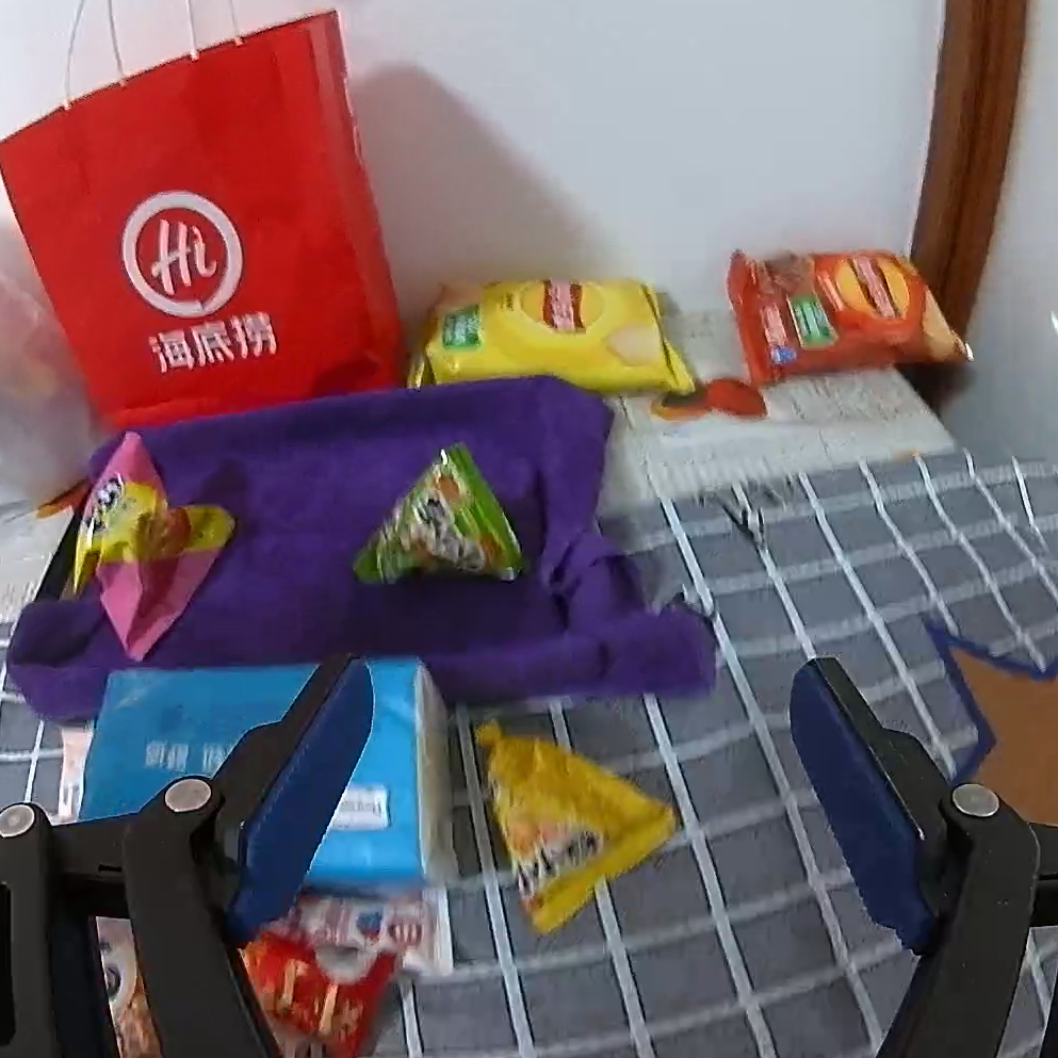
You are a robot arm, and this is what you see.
### depth of the small green snack packet @ <448, 522>
Around 12.3 inches

### Which sits closer to the camera, the orange-red chips bag @ <837, 311> or the blue pack @ <163, 725>, in this frame?
The blue pack

### Next, the distance between the yellow packet @ <596, 335> and the orange-red chips bag @ <837, 311>.
Around 7.5 inches

